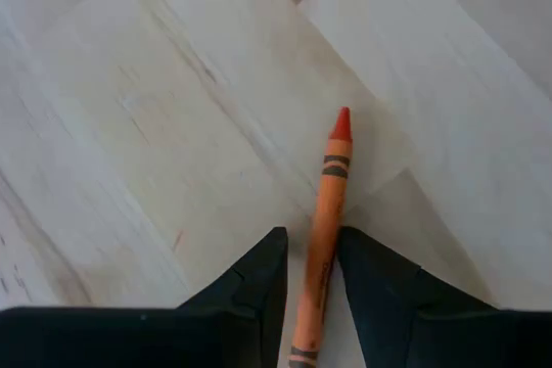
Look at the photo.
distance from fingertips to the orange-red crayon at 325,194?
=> Roughly 0.02 meters.
